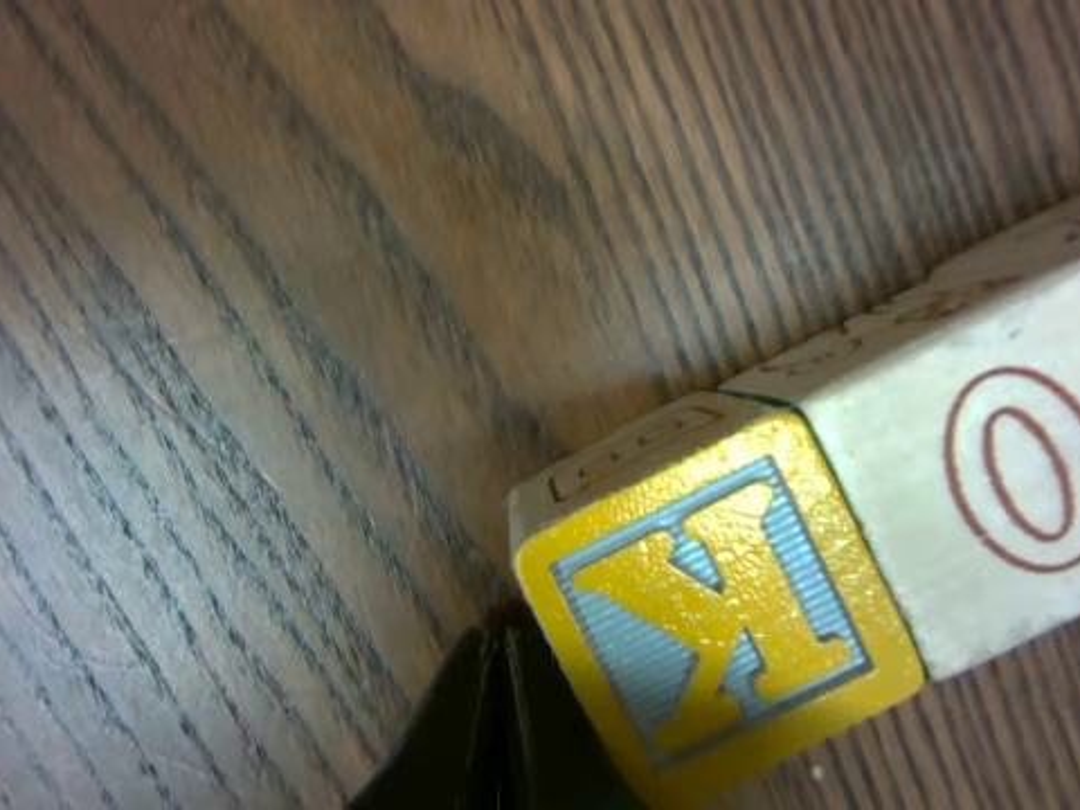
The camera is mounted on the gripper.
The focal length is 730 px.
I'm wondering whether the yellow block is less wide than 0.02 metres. No.
